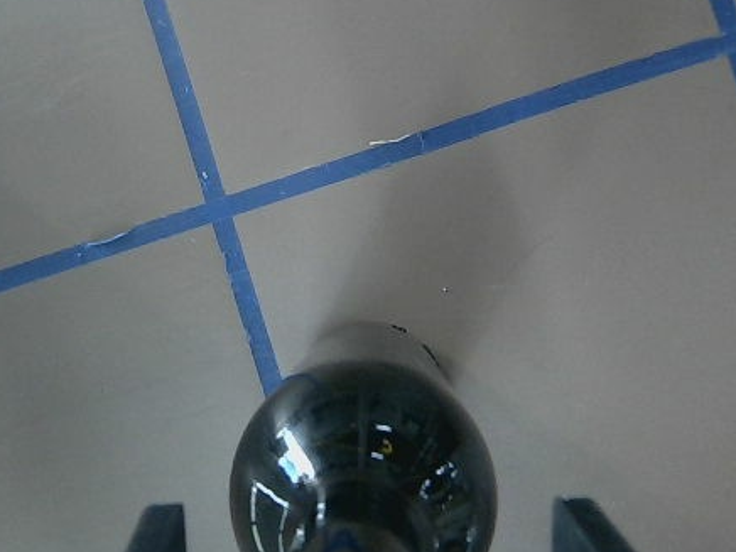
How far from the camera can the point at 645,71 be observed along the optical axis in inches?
13.82

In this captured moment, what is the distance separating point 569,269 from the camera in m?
0.36

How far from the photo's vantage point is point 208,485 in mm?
368

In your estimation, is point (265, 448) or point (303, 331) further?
point (303, 331)

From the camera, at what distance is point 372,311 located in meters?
0.36

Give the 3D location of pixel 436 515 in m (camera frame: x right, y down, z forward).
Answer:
(0.017, 0.059, 0.197)

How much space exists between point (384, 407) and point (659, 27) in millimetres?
239

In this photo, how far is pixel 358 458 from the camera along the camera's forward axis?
19.4 centimetres

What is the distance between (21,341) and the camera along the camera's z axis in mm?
366

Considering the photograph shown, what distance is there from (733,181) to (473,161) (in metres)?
0.11

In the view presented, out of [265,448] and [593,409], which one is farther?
[593,409]

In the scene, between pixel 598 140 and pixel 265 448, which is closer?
pixel 265 448

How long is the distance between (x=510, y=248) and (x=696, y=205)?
83 mm

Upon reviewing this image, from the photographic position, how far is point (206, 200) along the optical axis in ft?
1.18

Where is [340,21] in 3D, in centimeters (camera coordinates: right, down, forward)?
(-1.3, -11.7, 35.3)

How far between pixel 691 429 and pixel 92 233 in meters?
0.29

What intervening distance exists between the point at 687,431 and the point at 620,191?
111mm

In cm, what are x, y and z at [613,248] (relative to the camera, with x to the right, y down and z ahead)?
(10.9, -1.2, 35.6)

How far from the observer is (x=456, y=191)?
356 millimetres

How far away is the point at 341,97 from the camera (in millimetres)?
355

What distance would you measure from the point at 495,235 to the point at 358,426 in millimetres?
178
